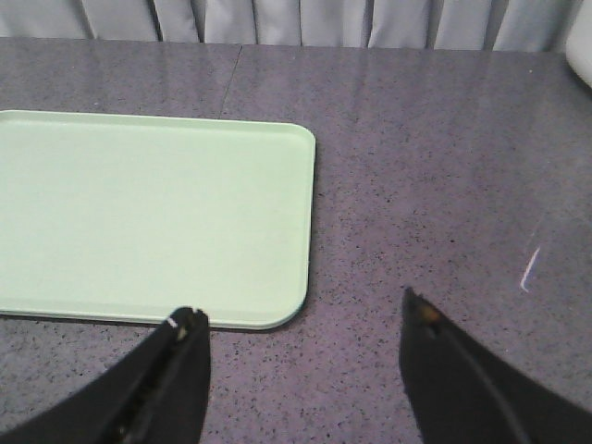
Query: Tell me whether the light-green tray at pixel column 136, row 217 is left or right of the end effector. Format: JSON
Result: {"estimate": "left"}
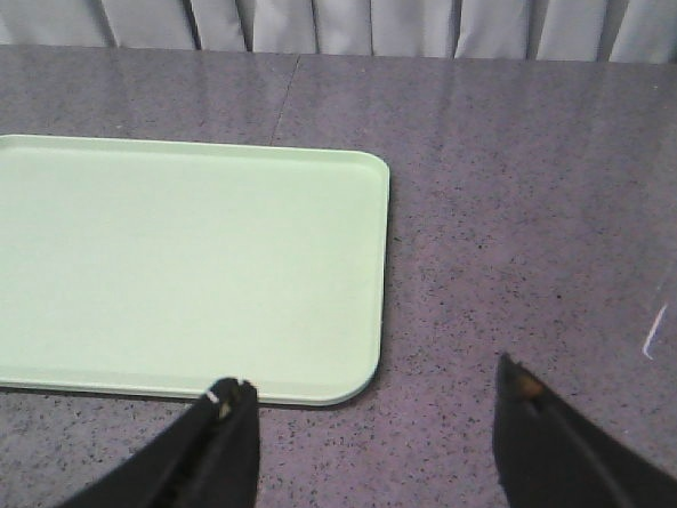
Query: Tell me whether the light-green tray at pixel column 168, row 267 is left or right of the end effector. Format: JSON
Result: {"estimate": "left"}
